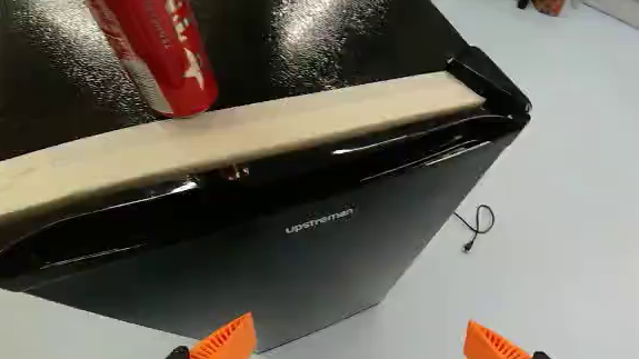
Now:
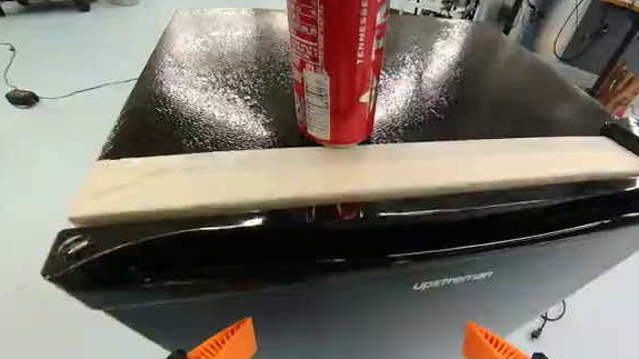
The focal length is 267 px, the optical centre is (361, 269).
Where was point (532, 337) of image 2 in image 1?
[465, 249]
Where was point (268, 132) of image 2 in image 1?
[124, 113]
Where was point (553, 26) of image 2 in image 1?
out of view
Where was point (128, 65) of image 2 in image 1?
out of view
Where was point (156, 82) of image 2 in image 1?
[9, 75]
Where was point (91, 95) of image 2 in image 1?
out of view
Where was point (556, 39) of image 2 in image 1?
out of view
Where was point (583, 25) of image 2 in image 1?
out of view
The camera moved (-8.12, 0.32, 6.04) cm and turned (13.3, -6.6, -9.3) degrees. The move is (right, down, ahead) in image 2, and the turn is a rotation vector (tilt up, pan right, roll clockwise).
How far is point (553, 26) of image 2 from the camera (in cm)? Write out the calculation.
In image 1: out of view, so can't triangulate
Estimated depth ~ 233.6 cm
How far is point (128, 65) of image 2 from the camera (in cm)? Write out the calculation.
In image 1: out of view, so can't triangulate
Estimated depth ~ 189.1 cm
